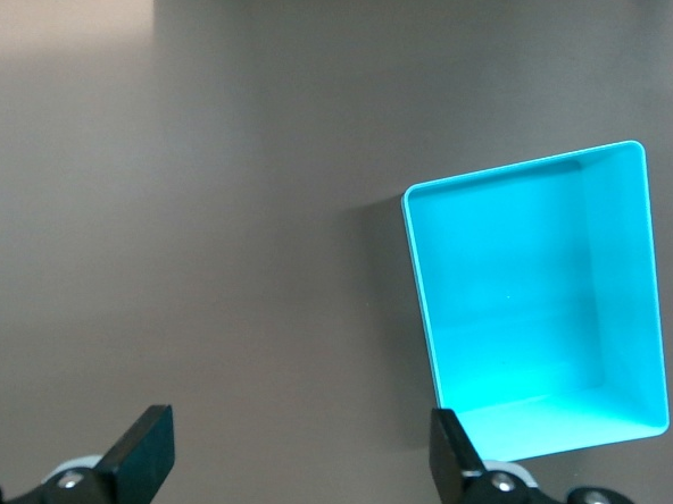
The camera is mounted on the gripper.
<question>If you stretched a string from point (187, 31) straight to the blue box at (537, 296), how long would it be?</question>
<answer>~540 mm</answer>
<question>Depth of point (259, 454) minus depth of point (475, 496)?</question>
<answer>Close to 499 mm.</answer>
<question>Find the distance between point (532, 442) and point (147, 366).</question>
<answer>About 489 mm, straight-line.</answer>
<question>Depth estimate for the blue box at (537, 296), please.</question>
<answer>Estimated at 562 mm.</answer>
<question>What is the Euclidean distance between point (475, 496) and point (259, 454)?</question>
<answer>~564 mm</answer>
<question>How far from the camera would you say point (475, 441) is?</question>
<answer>Approximately 523 mm.</answer>
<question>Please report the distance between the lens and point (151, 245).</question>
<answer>Its depth is about 558 mm.</answer>
